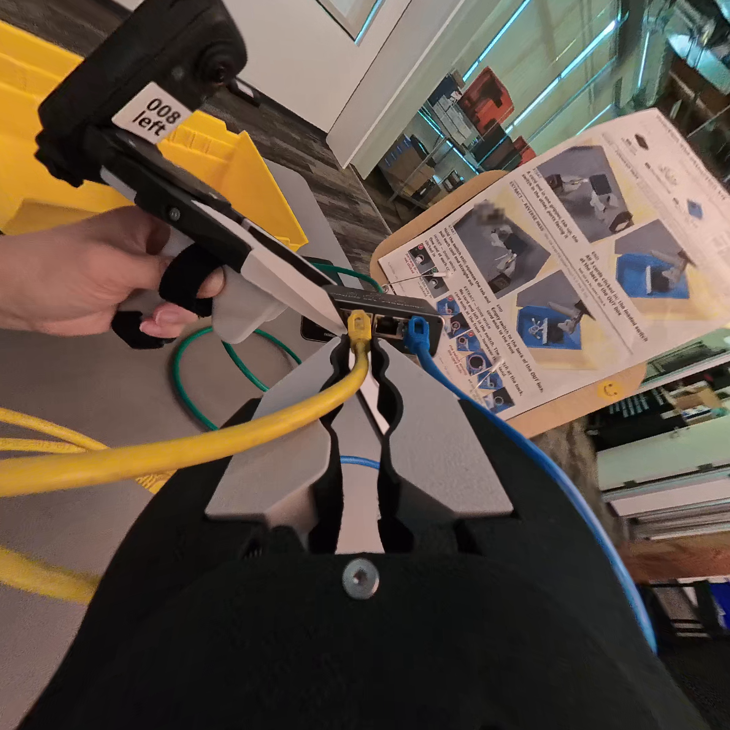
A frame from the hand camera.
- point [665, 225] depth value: 35.9 centimetres
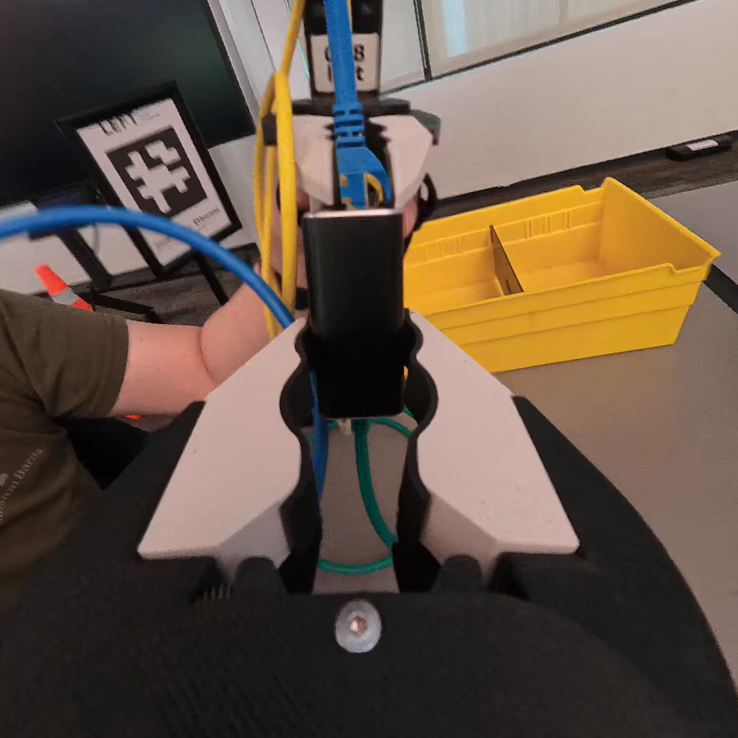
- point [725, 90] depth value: 220.5 centimetres
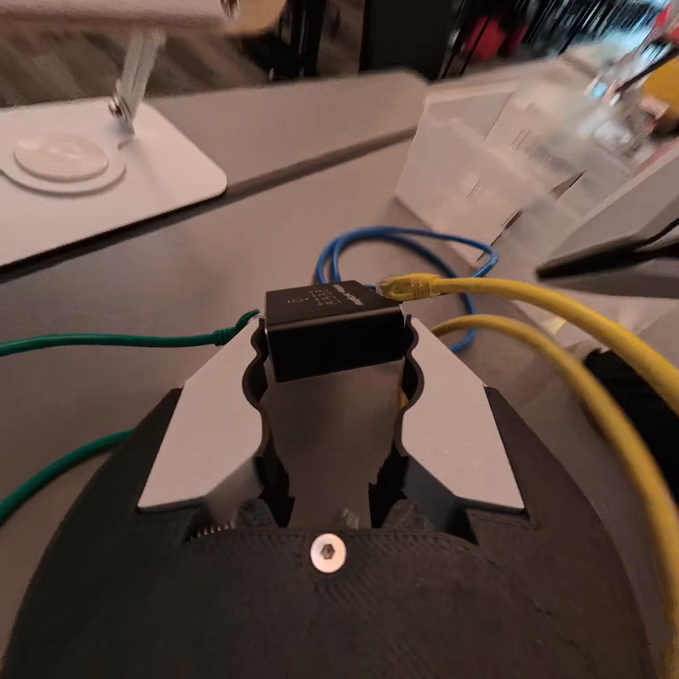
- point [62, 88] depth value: 138.6 centimetres
